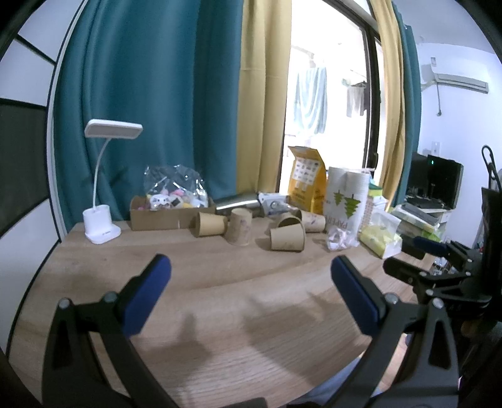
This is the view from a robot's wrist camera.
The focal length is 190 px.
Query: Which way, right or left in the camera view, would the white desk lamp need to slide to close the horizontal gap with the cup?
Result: right
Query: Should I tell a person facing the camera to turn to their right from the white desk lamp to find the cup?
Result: no
